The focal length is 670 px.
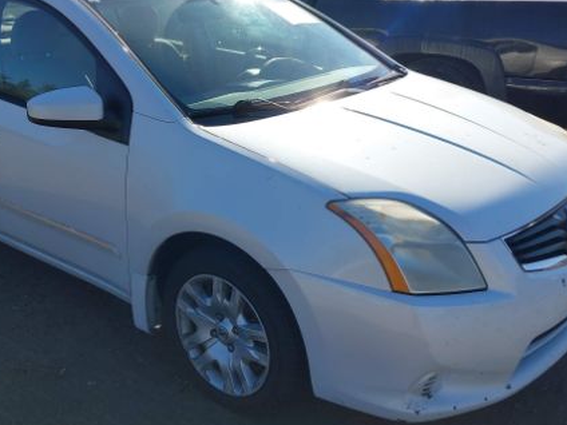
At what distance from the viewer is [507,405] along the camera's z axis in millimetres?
2828

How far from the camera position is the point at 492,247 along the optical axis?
2.26m

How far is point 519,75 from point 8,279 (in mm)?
3710

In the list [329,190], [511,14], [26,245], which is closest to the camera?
[329,190]

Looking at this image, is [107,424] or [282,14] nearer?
[107,424]

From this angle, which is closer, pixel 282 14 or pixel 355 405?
pixel 355 405

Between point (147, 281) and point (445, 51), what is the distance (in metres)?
3.32

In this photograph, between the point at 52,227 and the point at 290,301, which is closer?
the point at 290,301

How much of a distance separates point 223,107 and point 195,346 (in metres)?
1.01

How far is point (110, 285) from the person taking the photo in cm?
304

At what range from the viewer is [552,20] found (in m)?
4.65

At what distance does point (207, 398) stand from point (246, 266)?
0.73 m

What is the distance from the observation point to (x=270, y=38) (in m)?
3.44

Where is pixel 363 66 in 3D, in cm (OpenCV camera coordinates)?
(41, -77, 355)

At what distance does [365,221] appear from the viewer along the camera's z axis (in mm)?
2245

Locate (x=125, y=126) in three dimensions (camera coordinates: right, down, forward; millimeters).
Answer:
(-656, -356, 2739)

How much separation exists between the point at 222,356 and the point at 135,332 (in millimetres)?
807

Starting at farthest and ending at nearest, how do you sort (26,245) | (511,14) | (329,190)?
1. (511,14)
2. (26,245)
3. (329,190)

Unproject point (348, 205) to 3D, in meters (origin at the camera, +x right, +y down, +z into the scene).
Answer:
(0.21, -0.02, 2.27)

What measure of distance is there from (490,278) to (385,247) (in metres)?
0.36

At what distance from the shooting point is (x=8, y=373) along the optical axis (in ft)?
9.84

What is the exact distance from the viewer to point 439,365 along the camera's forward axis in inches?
87.4

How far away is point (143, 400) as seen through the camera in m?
2.85
